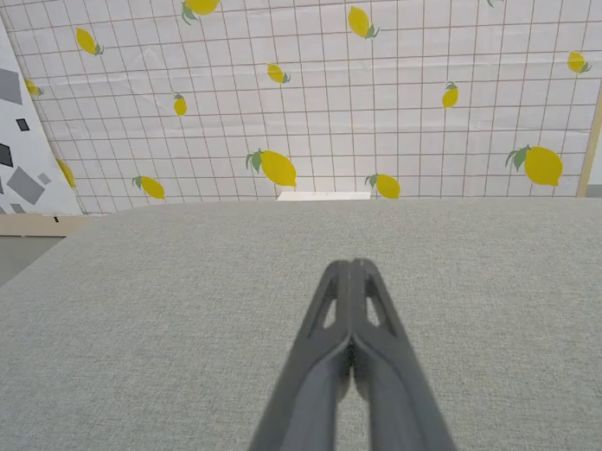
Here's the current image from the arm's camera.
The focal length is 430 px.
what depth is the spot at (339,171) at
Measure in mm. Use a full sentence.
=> The estimated depth of the spot at (339,171) from the camera is 979 mm.
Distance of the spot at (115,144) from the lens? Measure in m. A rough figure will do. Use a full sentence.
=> The depth of the spot at (115,144) is 1.07 m.
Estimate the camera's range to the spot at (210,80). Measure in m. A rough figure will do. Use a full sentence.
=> From the lens, the spot at (210,80) is about 0.93 m away.
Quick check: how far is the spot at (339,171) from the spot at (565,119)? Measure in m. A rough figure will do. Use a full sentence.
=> Taking depth into account, the spot at (339,171) and the spot at (565,119) are 0.48 m apart.
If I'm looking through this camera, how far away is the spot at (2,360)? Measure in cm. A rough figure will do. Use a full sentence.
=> The distance between the lens and the spot at (2,360) is 31 cm.
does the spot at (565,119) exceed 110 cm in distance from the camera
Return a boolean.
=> False
